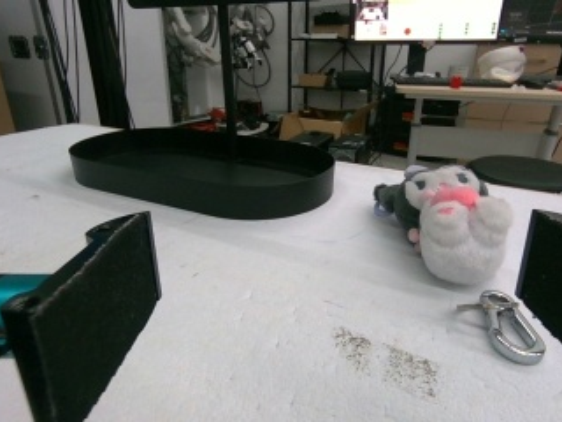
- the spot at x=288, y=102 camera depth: 134.7 in
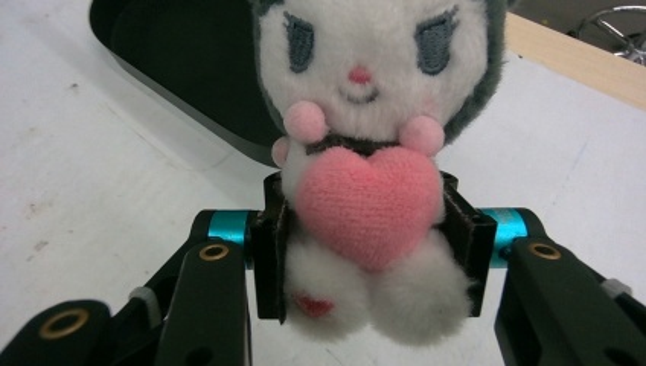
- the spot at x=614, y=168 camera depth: 8.8 in
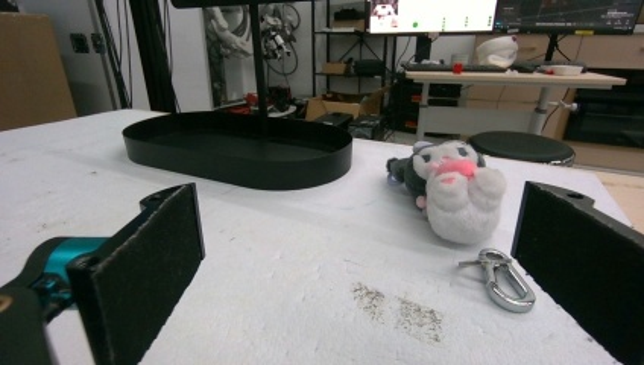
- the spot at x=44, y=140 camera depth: 18.4 in
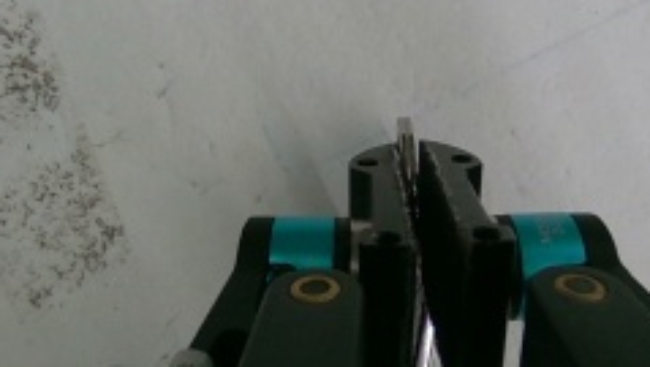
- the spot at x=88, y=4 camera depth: 4.5 in
